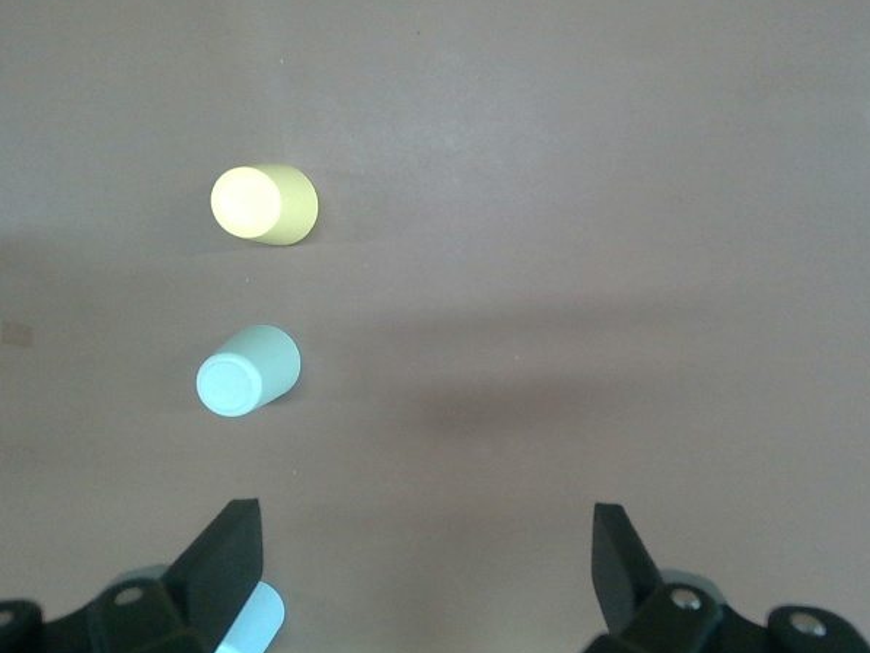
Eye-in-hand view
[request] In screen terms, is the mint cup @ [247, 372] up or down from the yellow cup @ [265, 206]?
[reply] down
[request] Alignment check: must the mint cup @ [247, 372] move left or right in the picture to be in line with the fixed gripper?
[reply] right
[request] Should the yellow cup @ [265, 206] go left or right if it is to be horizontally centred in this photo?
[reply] right
